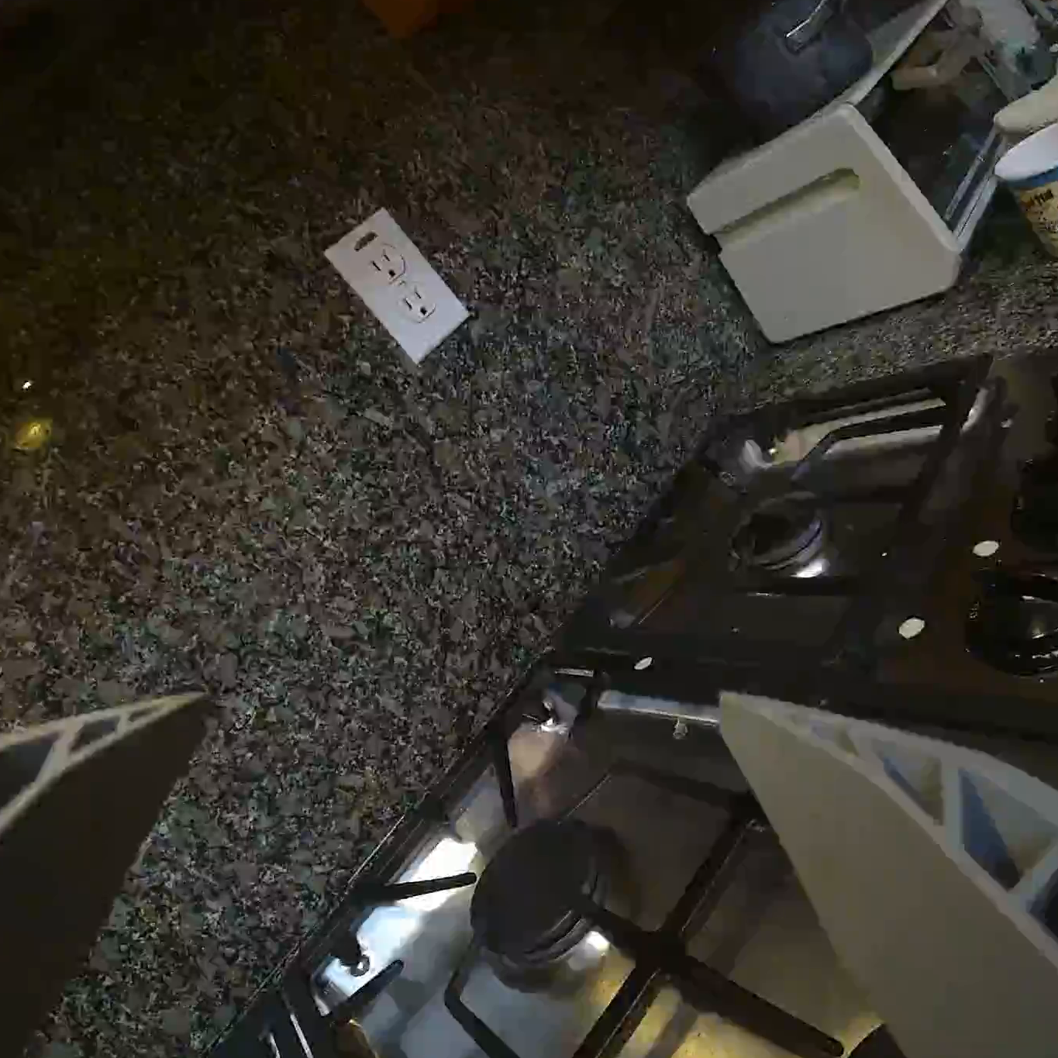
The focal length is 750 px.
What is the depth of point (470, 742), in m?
0.536
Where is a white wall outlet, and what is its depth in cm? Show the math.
Pixel: (387, 271)
Edge pixels: (352, 228), (441, 339)
Span in the image = sqrt((441 - 352)^2 + (339 - 228)^2) = 142 px
Real span: about 11.2 cm
Distance = focal length * real span / span in the image = 750 * 11.2 / 142 = 59.2 cm
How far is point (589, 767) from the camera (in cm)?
43.4
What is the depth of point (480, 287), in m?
0.636
